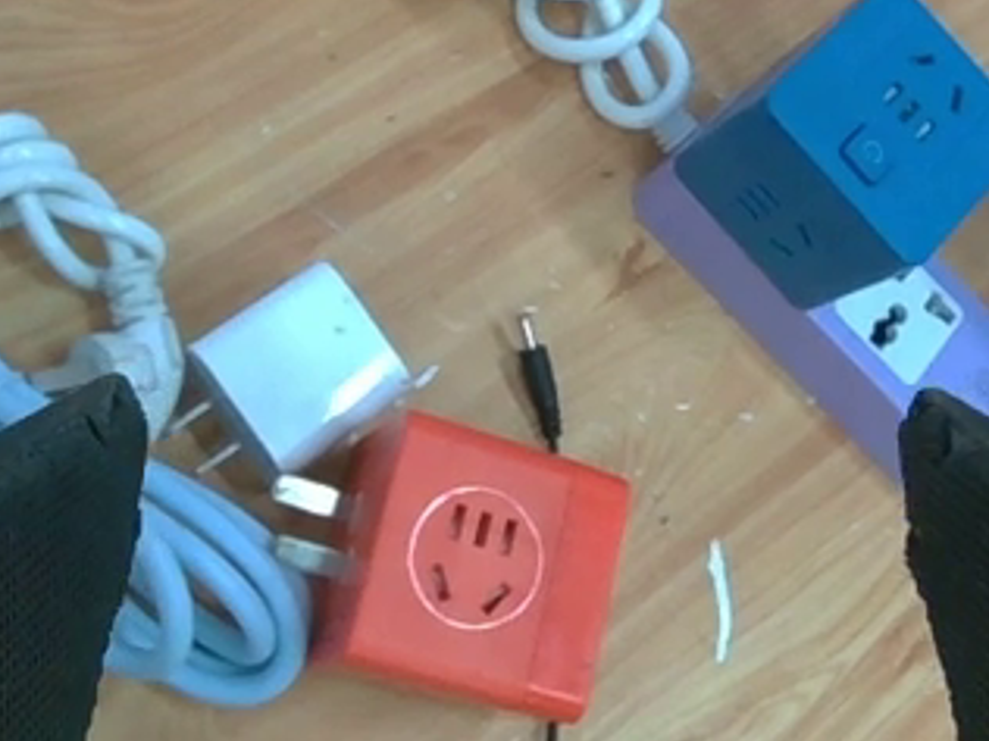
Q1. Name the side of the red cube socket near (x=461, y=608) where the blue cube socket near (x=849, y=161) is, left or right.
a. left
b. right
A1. b. right

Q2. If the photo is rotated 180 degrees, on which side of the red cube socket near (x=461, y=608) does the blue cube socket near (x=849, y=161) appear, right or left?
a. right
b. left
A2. b. left

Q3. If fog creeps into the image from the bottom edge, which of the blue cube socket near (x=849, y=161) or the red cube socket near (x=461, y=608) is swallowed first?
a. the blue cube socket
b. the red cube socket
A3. b. the red cube socket

